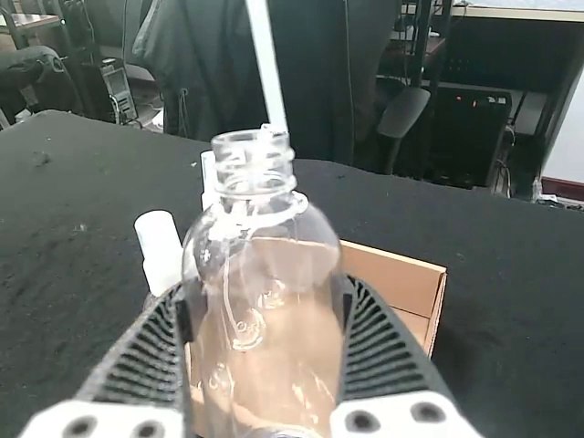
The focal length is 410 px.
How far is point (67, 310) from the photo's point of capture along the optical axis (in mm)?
341

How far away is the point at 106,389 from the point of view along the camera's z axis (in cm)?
8.2

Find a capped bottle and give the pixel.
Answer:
[157,239]

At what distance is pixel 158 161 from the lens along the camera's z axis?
518 mm

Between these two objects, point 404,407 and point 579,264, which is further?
point 579,264

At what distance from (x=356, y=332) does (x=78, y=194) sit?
0.46 metres

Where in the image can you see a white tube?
[268,63]

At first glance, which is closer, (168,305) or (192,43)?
(168,305)

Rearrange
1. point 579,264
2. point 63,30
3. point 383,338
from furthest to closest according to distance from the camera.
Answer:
point 63,30, point 579,264, point 383,338

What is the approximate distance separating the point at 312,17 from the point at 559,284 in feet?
1.44

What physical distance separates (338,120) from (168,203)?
0.33m

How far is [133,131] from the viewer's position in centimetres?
58.7

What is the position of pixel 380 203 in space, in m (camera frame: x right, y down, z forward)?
(0.094, -0.012, 0.417)

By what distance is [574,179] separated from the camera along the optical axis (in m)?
1.40

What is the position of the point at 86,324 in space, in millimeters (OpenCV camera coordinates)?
(-158, 86, 328)

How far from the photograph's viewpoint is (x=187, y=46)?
1.986ft

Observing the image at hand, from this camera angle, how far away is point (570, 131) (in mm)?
1335

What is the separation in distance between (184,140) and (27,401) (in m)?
0.36

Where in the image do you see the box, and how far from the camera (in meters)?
(401,278), 0.299 meters

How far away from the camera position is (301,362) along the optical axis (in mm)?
115
